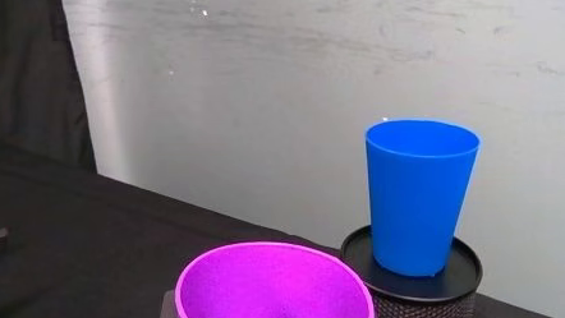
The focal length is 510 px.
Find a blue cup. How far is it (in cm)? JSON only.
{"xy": [418, 159], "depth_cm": 26.2}
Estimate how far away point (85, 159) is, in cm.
101.6
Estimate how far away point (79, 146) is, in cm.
100.2
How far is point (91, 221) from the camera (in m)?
0.566
